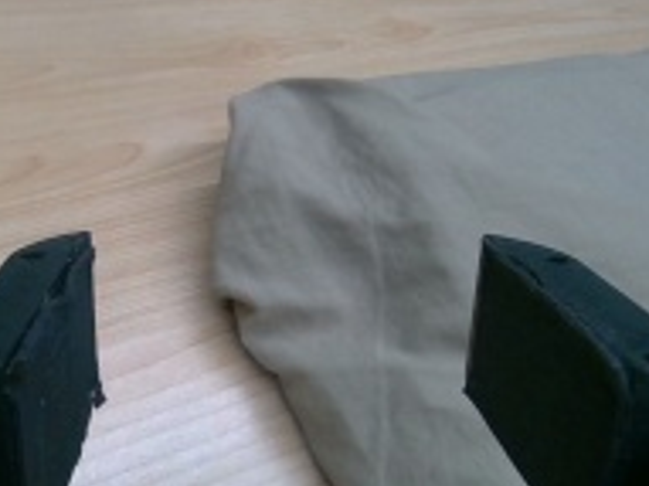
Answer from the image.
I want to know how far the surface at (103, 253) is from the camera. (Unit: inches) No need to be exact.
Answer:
Its depth is about 10 in.
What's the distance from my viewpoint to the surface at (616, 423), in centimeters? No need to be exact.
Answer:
8 cm, roughly.
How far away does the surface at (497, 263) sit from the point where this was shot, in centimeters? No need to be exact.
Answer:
10 cm.
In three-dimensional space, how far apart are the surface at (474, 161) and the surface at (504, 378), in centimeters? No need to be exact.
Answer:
Looks like 17 cm.
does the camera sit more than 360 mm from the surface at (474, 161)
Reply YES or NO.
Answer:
NO.
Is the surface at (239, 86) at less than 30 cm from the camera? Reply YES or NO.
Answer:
NO.
